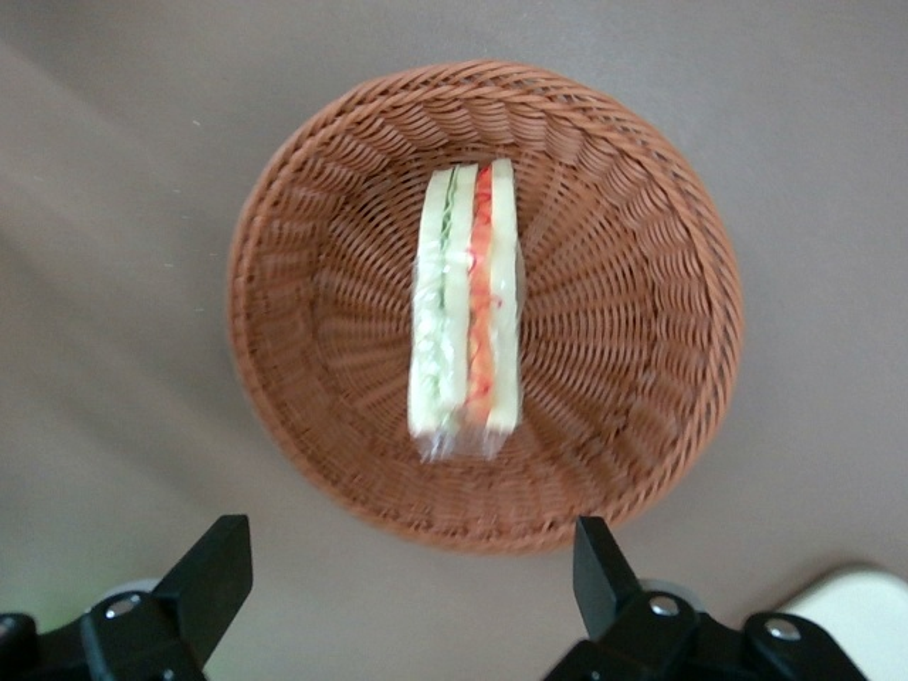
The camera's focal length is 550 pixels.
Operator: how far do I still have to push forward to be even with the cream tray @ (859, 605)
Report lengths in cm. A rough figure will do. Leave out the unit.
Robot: 20
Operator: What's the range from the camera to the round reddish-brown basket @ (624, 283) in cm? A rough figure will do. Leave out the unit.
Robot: 33
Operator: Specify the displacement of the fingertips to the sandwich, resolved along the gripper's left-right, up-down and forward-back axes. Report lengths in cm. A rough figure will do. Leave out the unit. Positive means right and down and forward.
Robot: 2, -5, 11
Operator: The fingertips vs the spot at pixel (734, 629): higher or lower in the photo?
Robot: higher
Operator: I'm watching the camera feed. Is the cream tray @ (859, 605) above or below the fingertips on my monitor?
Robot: below
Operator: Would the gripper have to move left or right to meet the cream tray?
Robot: right
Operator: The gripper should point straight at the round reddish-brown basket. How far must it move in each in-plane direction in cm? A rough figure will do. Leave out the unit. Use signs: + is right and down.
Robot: 11, -6
